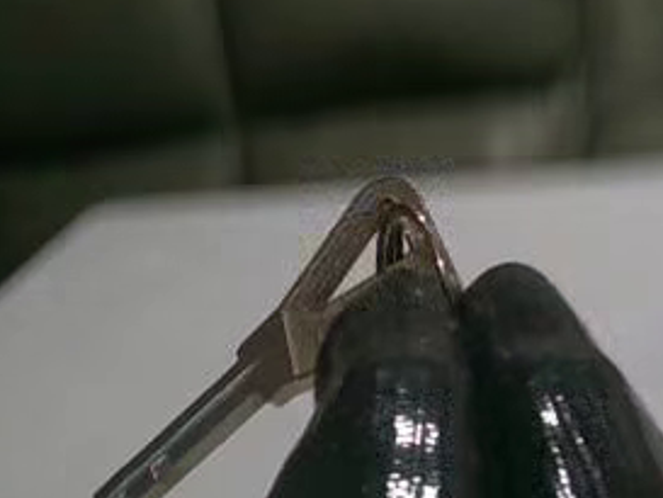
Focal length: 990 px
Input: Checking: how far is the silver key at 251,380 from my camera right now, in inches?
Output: 4.5in from the camera.
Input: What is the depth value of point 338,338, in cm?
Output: That's 8.5cm.
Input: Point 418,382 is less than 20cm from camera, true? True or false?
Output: True
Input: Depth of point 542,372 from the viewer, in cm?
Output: 7.2cm, roughly.
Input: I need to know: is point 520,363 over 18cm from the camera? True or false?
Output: False
